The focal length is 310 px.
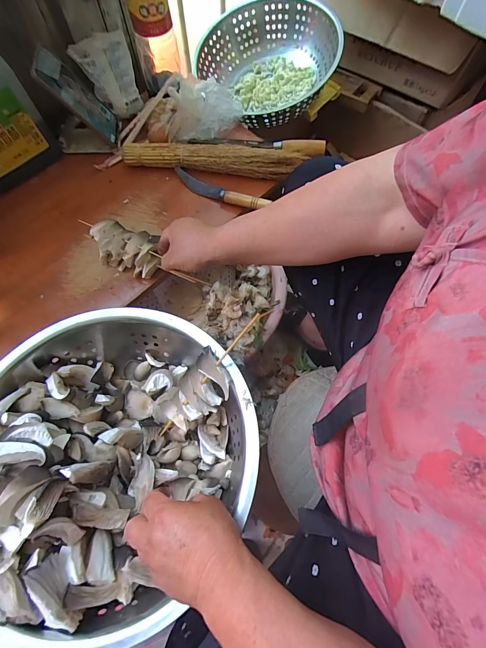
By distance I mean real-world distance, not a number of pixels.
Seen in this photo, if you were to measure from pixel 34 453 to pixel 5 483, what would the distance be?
3.6 centimetres

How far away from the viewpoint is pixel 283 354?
2.624 ft

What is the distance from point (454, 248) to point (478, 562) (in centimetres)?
16.1

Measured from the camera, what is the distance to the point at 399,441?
16.2cm

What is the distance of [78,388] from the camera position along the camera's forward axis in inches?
18.37

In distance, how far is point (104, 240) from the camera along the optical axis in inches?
20.46

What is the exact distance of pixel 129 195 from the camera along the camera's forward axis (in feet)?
2.041

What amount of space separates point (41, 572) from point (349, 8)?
1.107 m

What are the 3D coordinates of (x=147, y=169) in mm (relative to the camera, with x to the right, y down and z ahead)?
(-196, -315, 639)

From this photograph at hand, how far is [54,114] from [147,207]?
0.273m

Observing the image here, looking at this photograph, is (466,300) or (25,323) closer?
(466,300)

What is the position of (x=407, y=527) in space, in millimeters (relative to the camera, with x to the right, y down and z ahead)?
(83, 102, 157)

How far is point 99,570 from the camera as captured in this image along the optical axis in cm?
32.3

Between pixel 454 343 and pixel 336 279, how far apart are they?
0.856 ft

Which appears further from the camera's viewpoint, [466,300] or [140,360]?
[140,360]

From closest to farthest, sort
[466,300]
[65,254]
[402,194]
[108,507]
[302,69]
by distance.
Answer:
[466,300] → [402,194] → [108,507] → [65,254] → [302,69]

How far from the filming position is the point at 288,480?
48.5 centimetres

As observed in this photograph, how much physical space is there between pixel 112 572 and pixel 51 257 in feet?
1.642

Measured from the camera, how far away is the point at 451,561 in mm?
139

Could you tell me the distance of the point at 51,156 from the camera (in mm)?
639

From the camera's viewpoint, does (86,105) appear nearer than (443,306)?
No

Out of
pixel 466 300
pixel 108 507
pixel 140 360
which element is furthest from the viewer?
pixel 140 360

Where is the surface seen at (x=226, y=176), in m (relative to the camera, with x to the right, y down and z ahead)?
(-0.034, -0.304, 0.643)
